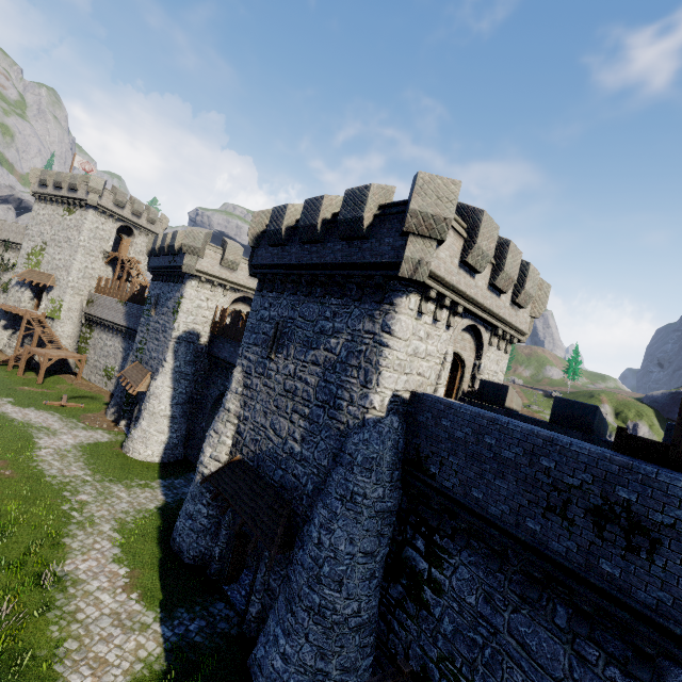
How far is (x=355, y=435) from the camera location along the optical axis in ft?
36.7

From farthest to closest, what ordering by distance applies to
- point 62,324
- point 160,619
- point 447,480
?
1. point 62,324
2. point 160,619
3. point 447,480

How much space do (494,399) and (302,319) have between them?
864 centimetres

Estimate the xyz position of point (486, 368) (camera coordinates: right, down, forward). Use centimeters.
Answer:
(681, 127, 1595)

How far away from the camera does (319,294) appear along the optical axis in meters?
13.8

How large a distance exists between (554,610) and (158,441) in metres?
25.0

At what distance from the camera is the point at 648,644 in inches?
245

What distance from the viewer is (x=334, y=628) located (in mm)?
10016

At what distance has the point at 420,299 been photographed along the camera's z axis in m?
11.5

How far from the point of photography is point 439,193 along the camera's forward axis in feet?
33.6

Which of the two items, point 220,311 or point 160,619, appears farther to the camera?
point 220,311

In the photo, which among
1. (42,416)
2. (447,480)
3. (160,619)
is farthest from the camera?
(42,416)

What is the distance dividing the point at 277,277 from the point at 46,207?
1734 inches

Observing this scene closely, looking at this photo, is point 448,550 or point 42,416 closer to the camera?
point 448,550

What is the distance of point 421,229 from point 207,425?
21.8 metres

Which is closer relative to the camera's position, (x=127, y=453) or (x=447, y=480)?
(x=447, y=480)

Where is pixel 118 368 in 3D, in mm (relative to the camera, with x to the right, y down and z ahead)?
(-24210, 2961, 37156)

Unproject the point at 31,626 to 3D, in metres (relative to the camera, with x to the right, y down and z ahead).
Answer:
(-10.07, 9.27, 11.09)

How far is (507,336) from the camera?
53.1 ft

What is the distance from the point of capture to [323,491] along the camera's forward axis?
11594mm

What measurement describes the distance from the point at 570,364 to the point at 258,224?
7564cm

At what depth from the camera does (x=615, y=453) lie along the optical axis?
7469 mm

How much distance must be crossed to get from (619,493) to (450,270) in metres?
7.49
